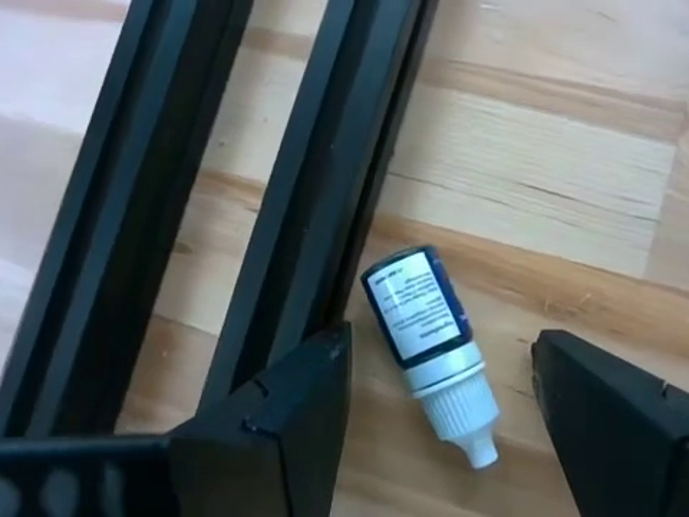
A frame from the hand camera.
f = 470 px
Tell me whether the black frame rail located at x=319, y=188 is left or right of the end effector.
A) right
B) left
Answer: B) left
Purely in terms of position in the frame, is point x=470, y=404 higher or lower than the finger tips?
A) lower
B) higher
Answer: A) lower
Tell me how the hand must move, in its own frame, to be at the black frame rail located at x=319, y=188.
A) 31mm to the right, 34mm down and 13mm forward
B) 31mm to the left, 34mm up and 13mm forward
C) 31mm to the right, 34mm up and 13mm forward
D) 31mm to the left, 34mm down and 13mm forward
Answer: B) 31mm to the left, 34mm up and 13mm forward
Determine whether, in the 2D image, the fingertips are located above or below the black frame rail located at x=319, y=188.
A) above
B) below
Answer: B) below
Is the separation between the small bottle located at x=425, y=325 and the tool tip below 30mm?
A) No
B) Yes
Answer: B) Yes
